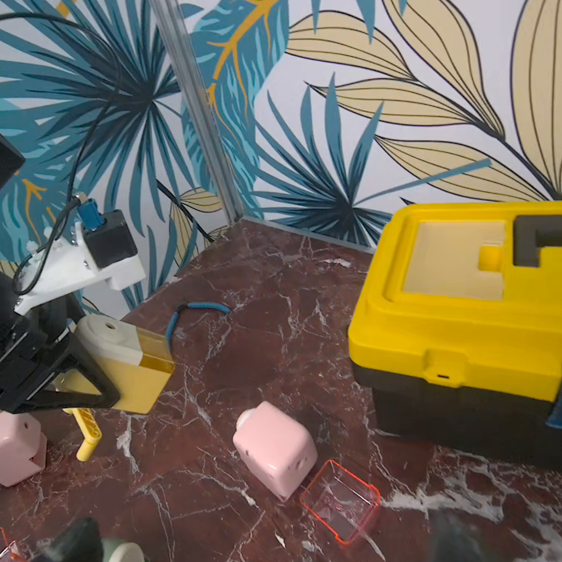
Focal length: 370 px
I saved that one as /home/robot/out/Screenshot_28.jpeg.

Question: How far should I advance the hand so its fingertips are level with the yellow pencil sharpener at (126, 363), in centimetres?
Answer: around 20.5 centimeters

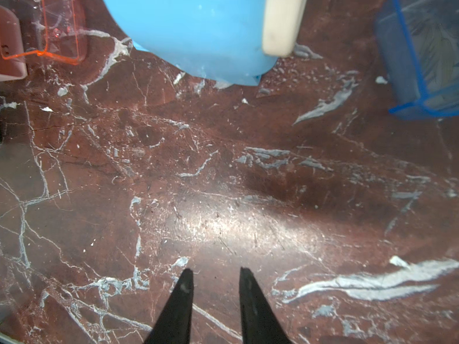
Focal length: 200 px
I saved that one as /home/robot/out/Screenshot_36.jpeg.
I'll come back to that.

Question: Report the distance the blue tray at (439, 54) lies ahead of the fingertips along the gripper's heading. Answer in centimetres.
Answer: around 4.9 centimeters

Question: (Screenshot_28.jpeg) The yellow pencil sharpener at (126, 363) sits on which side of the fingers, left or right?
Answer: left

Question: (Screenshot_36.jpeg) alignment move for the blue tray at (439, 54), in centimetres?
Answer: right 11.1 centimeters and up 9.1 centimeters

